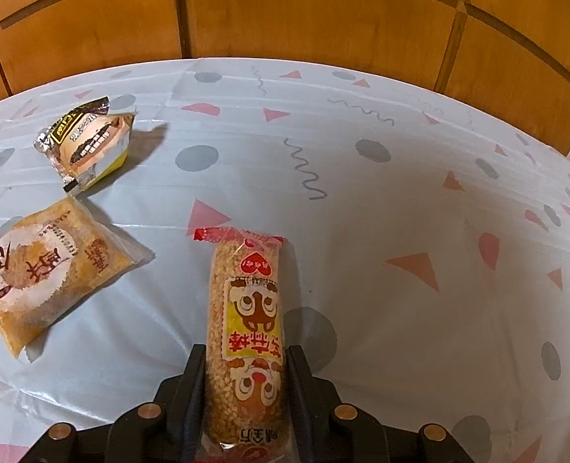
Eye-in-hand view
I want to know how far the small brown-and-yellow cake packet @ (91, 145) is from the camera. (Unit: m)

0.163 m

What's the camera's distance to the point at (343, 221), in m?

0.174 m

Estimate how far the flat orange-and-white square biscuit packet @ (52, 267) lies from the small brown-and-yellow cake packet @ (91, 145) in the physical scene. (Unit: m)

0.094 m

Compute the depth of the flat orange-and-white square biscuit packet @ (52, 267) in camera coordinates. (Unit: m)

0.108 m

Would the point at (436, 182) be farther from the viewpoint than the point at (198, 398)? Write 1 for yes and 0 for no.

1

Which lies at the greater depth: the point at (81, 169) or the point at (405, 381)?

the point at (81, 169)

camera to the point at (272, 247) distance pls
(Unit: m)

0.132 m

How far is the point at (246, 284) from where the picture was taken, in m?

0.111 m

